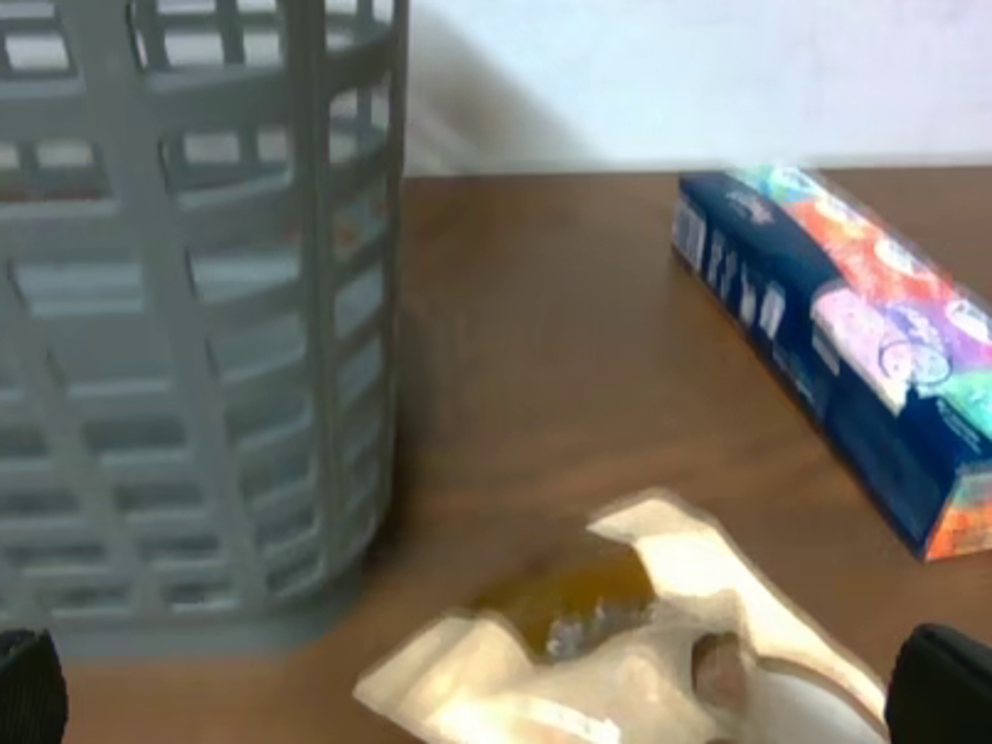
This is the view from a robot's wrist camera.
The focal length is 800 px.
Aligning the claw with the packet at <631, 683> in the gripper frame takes 43 mm right and 89 mm down.
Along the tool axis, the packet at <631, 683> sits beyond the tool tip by 96 mm.
